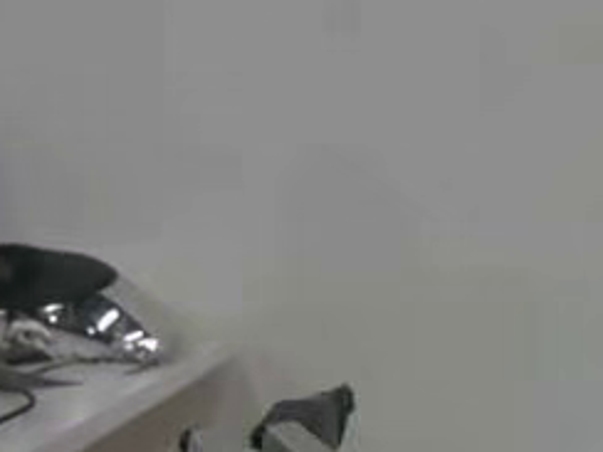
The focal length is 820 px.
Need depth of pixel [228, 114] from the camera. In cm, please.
About 75.6cm.
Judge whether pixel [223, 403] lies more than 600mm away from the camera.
Yes.
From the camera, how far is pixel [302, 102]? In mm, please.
About 731mm.
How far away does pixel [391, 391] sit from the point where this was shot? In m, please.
About 0.722m.
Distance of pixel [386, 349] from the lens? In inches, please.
About 28.4in.
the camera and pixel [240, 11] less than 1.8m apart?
Yes.
